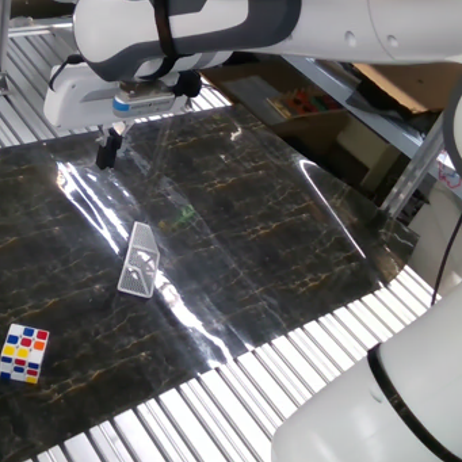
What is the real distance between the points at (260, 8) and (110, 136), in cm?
40.3
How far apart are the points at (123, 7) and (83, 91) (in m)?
0.199
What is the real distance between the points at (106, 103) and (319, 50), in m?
0.356
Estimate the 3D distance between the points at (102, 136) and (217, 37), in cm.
36.6
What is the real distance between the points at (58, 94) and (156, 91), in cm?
14.1
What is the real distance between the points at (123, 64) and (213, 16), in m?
0.120
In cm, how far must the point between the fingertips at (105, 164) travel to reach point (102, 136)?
5.6
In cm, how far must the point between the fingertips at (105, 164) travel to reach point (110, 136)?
5.8
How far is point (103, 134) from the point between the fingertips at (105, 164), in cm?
6.3
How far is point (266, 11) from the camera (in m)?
0.452
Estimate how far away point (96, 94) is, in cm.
75.3
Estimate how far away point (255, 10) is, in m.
0.455
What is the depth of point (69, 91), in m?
0.724
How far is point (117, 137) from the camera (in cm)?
83.8
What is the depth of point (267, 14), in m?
0.452
